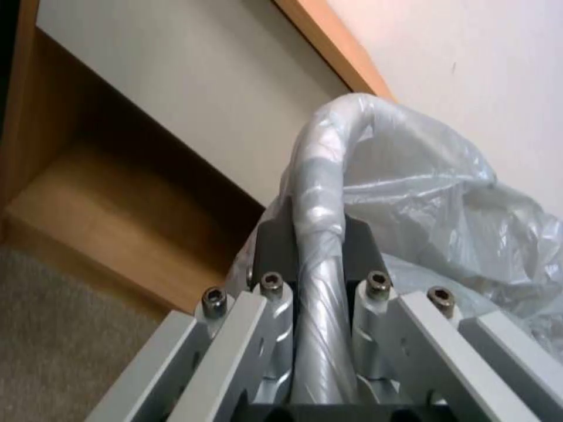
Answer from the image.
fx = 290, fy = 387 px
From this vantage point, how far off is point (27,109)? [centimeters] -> 31.6 centimeters
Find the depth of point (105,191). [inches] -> 18.9 inches
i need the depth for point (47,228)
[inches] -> 15.5 inches
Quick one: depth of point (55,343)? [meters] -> 0.390 meters
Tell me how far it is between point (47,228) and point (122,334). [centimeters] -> 15.8 centimeters
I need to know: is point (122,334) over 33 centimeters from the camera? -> yes
